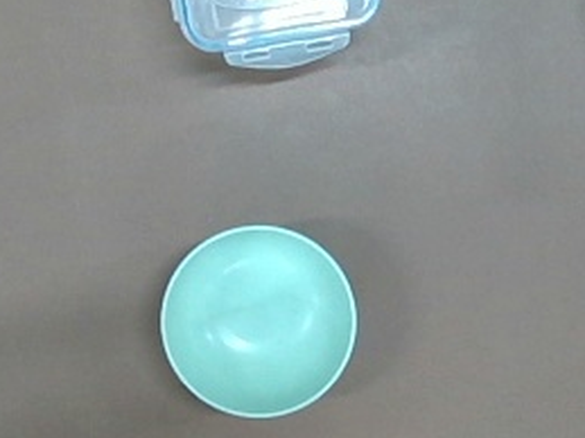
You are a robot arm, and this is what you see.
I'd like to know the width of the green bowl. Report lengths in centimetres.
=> About 13.7 cm.
